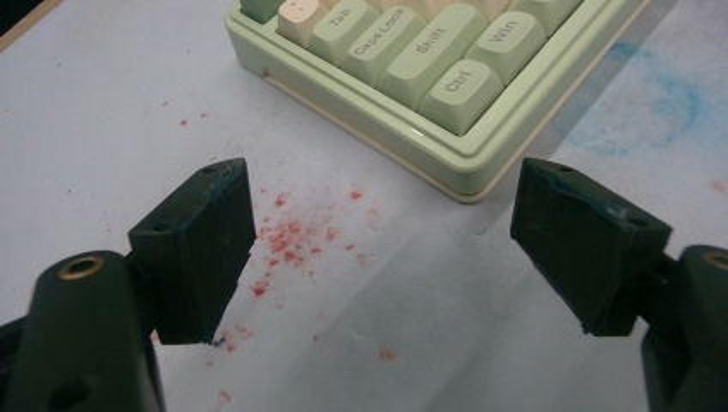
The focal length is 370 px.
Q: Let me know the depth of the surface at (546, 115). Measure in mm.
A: 128 mm
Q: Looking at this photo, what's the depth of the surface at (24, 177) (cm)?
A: 21.2 cm
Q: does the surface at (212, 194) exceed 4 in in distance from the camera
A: no
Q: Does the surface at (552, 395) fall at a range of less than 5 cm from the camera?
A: no
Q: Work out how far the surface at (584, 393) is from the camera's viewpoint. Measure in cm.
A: 9.7 cm
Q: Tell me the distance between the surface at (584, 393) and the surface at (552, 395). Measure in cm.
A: 0.8 cm
